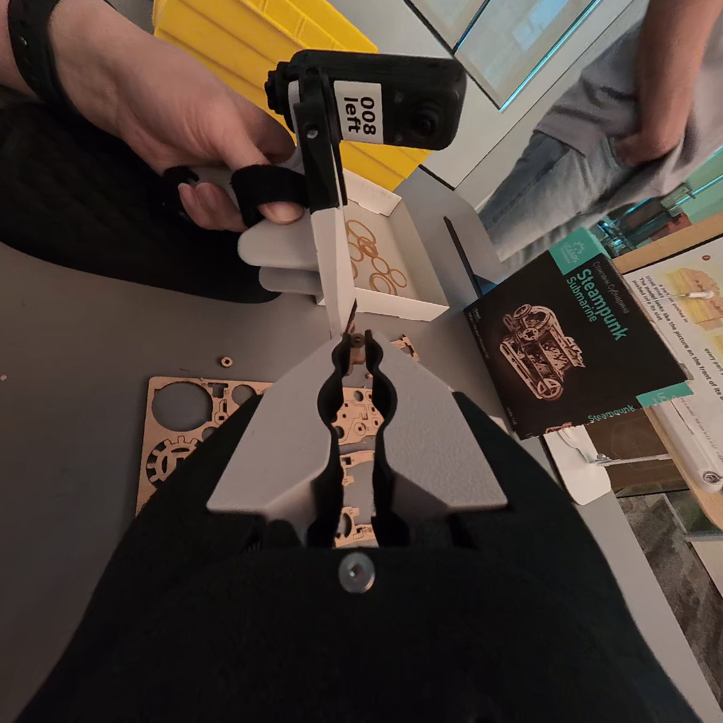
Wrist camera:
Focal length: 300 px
- closer to viewer the spot at pixel (556,485) vs the spot at pixel (555,231): The spot at pixel (556,485).
- nearer to lens (the spot at pixel (127,99) / the spot at pixel (704,368)): The spot at pixel (127,99).
- farther from lens, the spot at pixel (466,691) or the spot at pixel (102,496): The spot at pixel (102,496).
